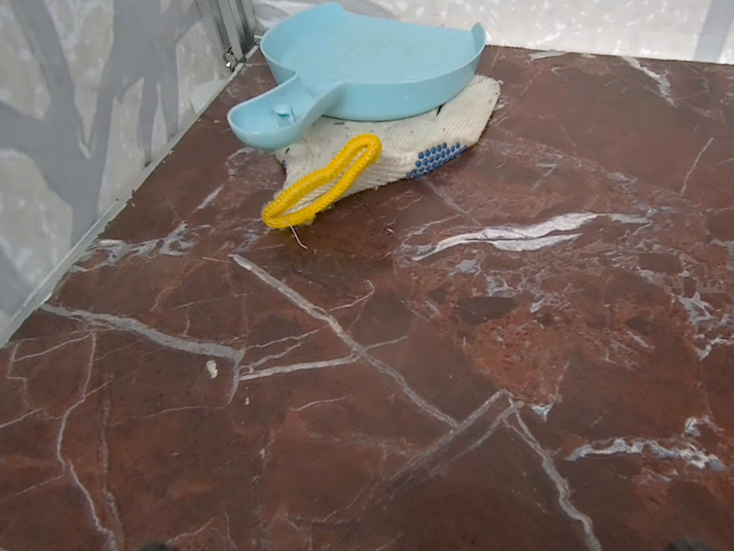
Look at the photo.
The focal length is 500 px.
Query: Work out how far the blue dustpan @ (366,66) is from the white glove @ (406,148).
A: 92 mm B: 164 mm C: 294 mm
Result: A: 92 mm
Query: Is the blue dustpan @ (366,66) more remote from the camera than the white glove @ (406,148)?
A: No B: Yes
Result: B: Yes
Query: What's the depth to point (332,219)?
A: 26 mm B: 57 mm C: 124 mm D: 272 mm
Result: D: 272 mm
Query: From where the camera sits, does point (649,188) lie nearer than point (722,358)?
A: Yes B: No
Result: B: No
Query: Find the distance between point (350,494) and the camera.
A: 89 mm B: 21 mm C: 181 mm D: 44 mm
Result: C: 181 mm
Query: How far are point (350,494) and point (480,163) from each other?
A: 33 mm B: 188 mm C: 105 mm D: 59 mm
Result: B: 188 mm
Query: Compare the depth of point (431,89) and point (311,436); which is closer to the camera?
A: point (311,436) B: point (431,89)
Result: A: point (311,436)
